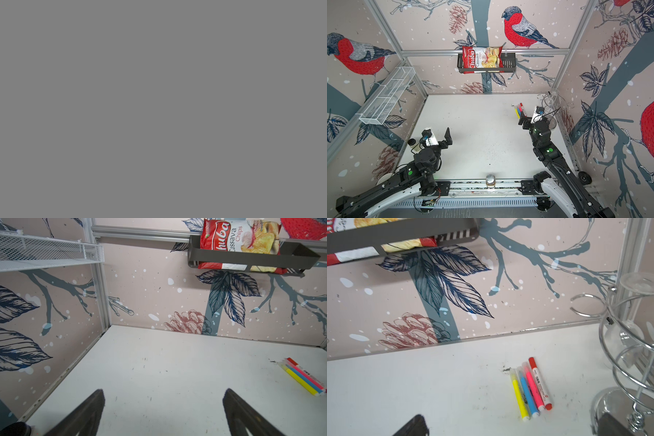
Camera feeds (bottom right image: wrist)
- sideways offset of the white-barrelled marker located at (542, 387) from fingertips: Right by 7.4 cm.
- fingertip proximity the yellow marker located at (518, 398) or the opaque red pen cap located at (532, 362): The yellow marker.
